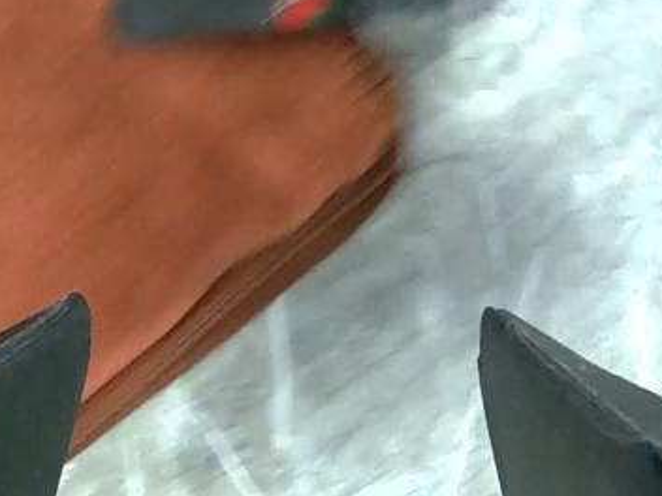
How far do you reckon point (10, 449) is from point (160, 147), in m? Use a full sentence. The distance separating point (10, 449) and point (160, 147) is roughly 0.125 m.
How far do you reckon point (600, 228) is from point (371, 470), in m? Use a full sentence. The distance separating point (600, 228) and point (371, 470) is roughly 0.114 m.
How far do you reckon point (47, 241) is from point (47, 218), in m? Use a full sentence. The distance separating point (47, 241) and point (47, 218) is roughly 0.007 m.
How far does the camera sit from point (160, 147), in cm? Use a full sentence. Point (160, 147) is at a depth of 22.0 cm.
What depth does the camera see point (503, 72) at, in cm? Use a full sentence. Along the camera's viewing axis, point (503, 72) is 24.6 cm out.
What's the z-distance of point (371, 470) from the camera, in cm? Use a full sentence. Point (371, 470) is at a depth of 24.9 cm.
